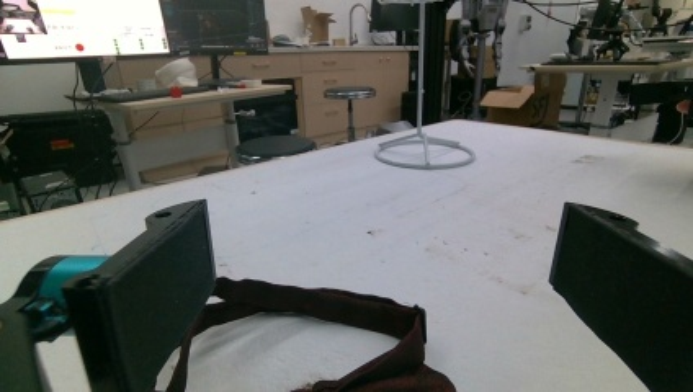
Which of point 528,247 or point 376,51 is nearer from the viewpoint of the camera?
point 528,247

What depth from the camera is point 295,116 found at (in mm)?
2970

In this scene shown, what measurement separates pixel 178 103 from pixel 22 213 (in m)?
0.622

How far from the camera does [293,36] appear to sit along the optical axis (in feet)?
9.396

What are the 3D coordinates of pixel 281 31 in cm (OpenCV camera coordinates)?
(-51.2, -130.1, 279.9)

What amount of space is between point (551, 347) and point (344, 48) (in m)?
2.991

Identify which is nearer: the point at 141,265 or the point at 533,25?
the point at 141,265

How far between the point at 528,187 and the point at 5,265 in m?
0.464

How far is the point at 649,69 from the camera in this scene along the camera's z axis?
61.23 inches

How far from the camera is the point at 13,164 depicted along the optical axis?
215.8 centimetres

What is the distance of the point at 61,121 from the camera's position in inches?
86.02

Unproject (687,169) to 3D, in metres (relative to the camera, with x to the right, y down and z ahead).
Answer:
(0.402, -0.032, 0.416)

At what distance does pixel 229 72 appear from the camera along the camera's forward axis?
8.093 feet

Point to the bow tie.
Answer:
[329,307]

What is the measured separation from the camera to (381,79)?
3.234 meters

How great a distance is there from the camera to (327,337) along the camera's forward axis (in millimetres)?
185

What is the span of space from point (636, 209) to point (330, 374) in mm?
317

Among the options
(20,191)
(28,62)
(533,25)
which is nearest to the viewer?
(28,62)
